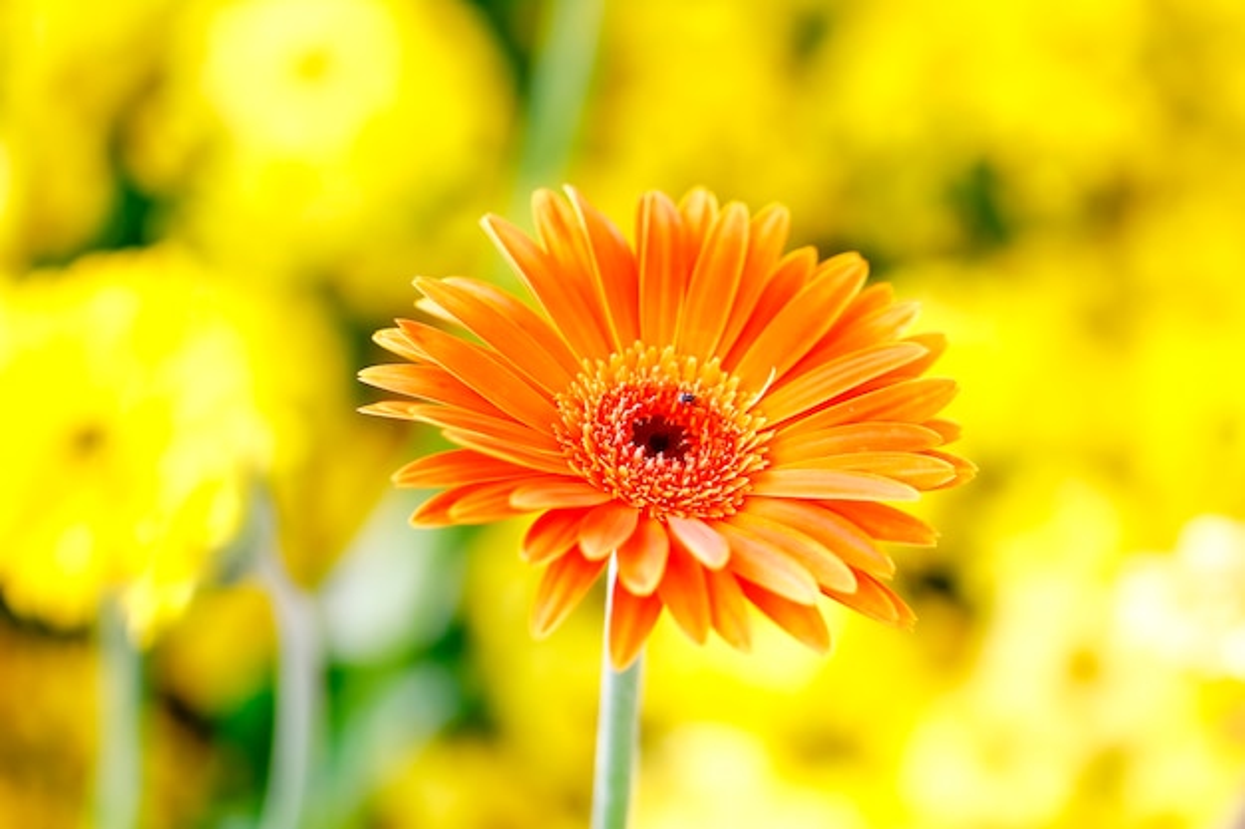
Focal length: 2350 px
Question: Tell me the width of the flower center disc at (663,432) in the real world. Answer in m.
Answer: 0.037 metres

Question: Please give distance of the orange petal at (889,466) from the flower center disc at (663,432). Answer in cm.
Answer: ~5.3 centimetres

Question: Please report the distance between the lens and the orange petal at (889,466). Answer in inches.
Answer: About 14.7 inches.

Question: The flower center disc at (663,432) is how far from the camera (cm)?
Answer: Depth: 41.3 centimetres.

